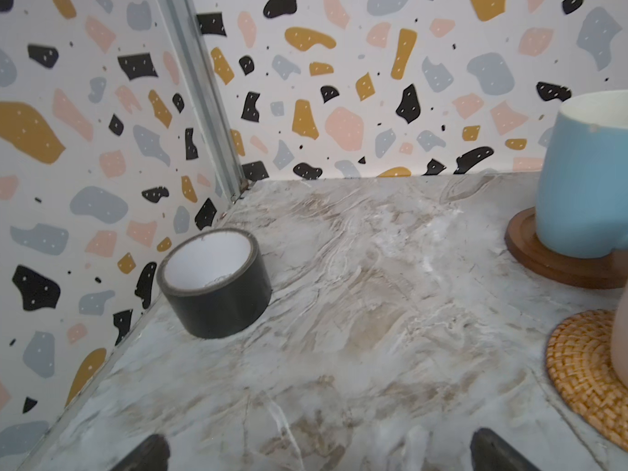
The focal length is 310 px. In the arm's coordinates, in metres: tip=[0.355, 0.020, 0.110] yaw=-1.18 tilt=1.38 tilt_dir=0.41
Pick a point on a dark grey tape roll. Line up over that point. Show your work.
Dark grey tape roll: at (217, 288)
Where the gripper would land: below the image
Error right in the image ≈ -0.083 m
Error up in the image ≈ 0.146 m
Image right, in the arm's axes = (cos(yaw), sin(yaw)) = (cos(-1.18), sin(-1.18)) = (0.381, -0.925)
Image up, in the arm's axes = (-sin(yaw), cos(yaw)) = (0.925, 0.381)
Move = error right × image right + error up × image up = -0.083 × (0.381, -0.925) + 0.146 × (0.925, 0.381) = (0.103, 0.132) m
New position = tip + move = (0.355, 0.020) + (0.103, 0.132) = (0.458, 0.152) m
Length of the move = √(0.103² + 0.132²) = 0.167 m
Lined up before the move (within 0.02 m)? 0.167 ≥ 0.02, so no
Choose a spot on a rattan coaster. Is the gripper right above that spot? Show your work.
Rattan coaster: at (596, 392)
Where the gripper would land: below the image
Error right in the image ≈ 0.162 m
Error up in the image ≈ 0.063 m
Image right, in the arm's axes = (cos(yaw), sin(yaw)) = (cos(-1.18), sin(-1.18)) = (0.381, -0.925)
Image up, in the arm's axes = (-sin(yaw), cos(yaw)) = (0.925, 0.381)
Move = error right × image right + error up × image up = 0.162 × (0.381, -0.925) + 0.063 × (0.925, 0.381) = (0.120, -0.126) m
New position = tip + move = (0.355, 0.020) + (0.120, -0.126) = (0.475, -0.106) m
Length of the move = √(0.120² + (-0.126)²) = 0.174 m
Lined up (within 0.02 m)? 0.174 ≥ 0.02, so no
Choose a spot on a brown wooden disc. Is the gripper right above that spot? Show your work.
Brown wooden disc: at (567, 266)
Where the gripper would land: below the image
Error right in the image ≈ 0.204 m
Error up in the image ≈ 0.162 m
Image right, in the arm's axes = (cos(yaw), sin(yaw)) = (cos(-1.18), sin(-1.18)) = (0.381, -0.925)
Image up, in the arm's axes = (-sin(yaw), cos(yaw)) = (0.925, 0.381)
Move = error right × image right + error up × image up = 0.204 × (0.381, -0.925) + 0.162 × (0.925, 0.381) = (0.228, -0.127) m
New position = tip + move = (0.355, 0.020) + (0.228, -0.127) = (0.583, -0.107) m
Length of the move = √(0.228² + (-0.127)²) = 0.261 m
Lined up (within 0.02 m)? 0.261 ≥ 0.02, so no
